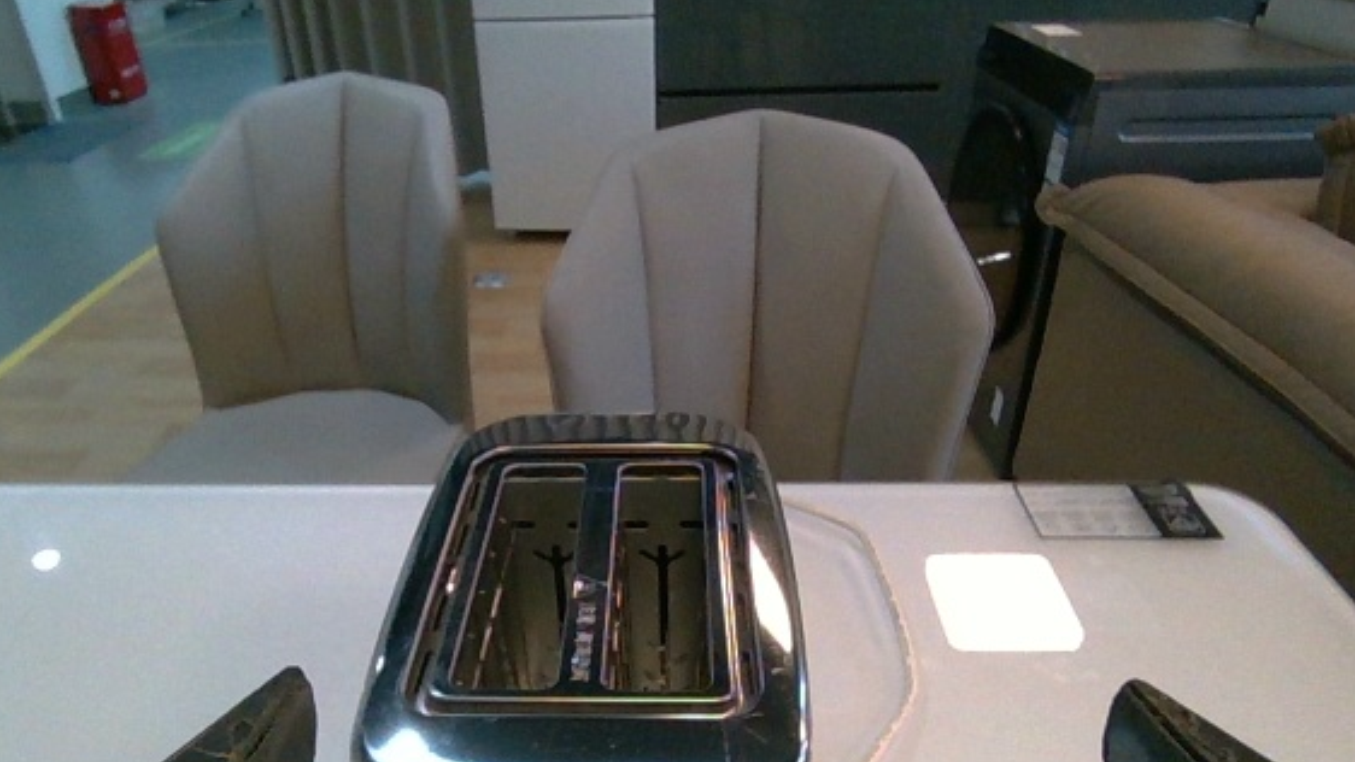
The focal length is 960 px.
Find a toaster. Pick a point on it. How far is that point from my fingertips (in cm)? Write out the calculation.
Where the fingertips would meet: at (704, 709), depth: about 10.0 cm
Toaster: at (584, 736), depth: about 29.6 cm
Forward = object depth - fingertip depth = 29.6 - 10.0 = 19.6 cm
Right of the fingertips: about -2.2 cm
Down from the fingertips: about 5.2 cm
Distance = sqrt(forward^2 + right^2 + down^2) = sqrt(19.6^2 + (-2.2)^2 + 5.2^2) = 20.4 cm
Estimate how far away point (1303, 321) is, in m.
1.126
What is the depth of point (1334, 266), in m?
1.163
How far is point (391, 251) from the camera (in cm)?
137.8
